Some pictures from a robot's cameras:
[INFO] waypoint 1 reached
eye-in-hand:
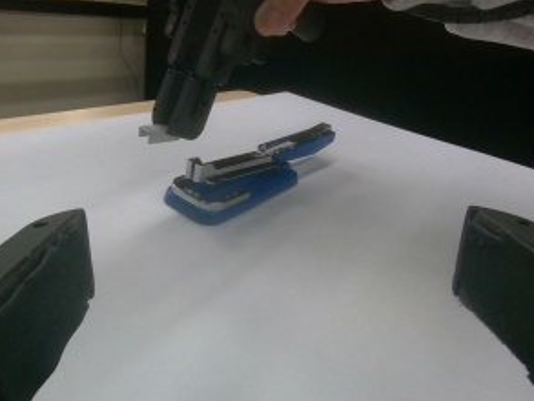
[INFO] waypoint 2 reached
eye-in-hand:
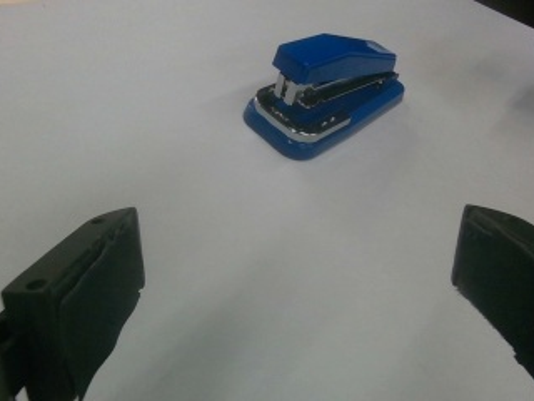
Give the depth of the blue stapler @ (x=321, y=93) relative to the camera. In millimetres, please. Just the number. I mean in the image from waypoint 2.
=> 228
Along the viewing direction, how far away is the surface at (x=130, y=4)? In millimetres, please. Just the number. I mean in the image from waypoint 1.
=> 1612
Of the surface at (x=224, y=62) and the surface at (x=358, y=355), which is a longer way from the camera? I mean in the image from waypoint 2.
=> surface at (x=224, y=62)
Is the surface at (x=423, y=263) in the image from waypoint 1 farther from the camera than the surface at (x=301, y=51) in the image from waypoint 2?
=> yep
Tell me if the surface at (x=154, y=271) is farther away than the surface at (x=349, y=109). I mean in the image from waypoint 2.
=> nope
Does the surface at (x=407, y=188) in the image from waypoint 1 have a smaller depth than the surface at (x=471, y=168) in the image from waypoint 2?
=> nope
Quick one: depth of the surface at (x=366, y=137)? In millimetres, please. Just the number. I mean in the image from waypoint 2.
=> 251
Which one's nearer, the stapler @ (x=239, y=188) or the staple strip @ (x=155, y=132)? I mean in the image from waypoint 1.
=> staple strip
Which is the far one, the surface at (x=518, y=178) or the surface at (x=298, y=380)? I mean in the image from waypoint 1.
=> surface at (x=518, y=178)
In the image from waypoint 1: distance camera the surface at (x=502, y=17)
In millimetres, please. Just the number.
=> 269
